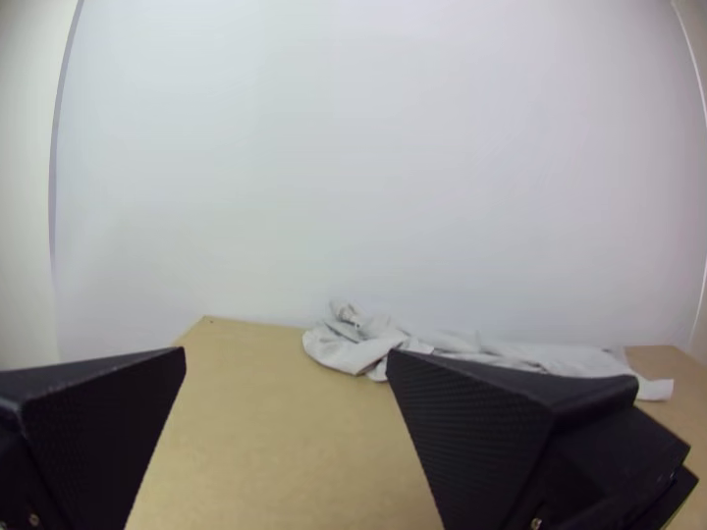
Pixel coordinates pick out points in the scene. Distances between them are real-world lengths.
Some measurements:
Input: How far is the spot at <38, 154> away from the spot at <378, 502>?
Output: 87.0 cm
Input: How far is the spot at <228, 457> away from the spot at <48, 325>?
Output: 67.0 cm
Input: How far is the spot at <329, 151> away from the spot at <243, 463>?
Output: 45.5 cm
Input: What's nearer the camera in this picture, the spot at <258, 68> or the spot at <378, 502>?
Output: the spot at <378, 502>
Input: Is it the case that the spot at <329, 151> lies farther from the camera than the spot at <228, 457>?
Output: yep
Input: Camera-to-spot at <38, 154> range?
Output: 47.5 cm
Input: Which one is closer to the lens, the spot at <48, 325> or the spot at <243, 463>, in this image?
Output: the spot at <243, 463>
